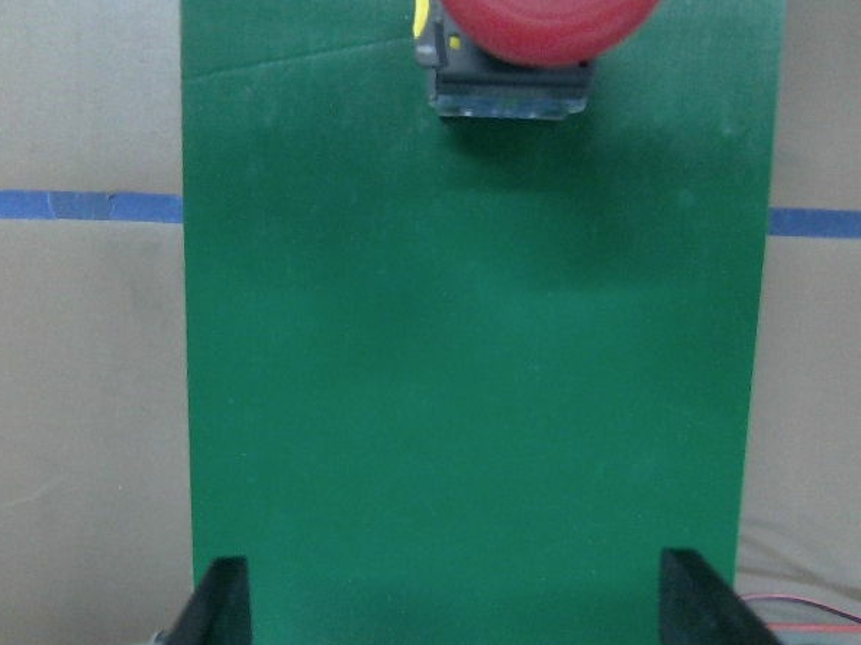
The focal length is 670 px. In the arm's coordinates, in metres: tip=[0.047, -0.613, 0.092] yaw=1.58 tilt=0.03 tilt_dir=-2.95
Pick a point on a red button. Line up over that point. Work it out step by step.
Red button: pixel (534, 21)
Where the gripper would land: (444, 529)
Gap right in the picture ≈ 0.013 m
Gap up in the picture ≈ 0.109 m
Picture right, in the arm's axes = (cos(yaw), sin(yaw)) = (cos(1.58), sin(1.58)) = (-0.009, 1.000)
Picture up, in the arm's axes = (-sin(yaw), cos(yaw)) = (-1.000, -0.009)
Move = gap right × picture right + gap up × picture up = 0.013 × (-0.009, 1.000) + 0.109 × (-1.000, -0.009) = (-0.109, 0.012) m
Target = tip + move = (0.047, -0.613) + (-0.109, 0.012) = (-0.062, -0.601) m
Length of the move = √((-0.109)² + 0.012²) = 0.110 m
Lined up before moving (within 0.02 m)? 0.110 ≥ 0.02, so no
